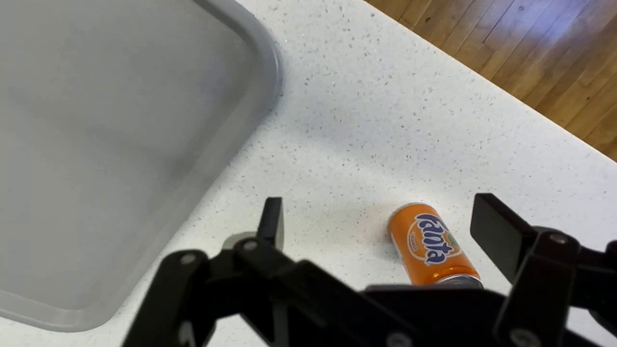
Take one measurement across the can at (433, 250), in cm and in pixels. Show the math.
Physical span ≈ 5.4 cm
Edge pixels: (405, 269), (454, 238)
Apparent span = √((454 - 405)² + (269 - 238)²) = 58 px
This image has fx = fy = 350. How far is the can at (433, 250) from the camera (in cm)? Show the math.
Depth = focal length × physical span / apparent span = 350 × 5.4 / 58 = 32.6 cm
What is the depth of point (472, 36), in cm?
119.2
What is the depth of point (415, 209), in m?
0.369
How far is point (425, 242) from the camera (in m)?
0.326
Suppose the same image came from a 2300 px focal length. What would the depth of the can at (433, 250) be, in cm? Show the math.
Depth = focal length × physical span / apparent span = 2300 × 5.4 / 58 = 214.1 cm
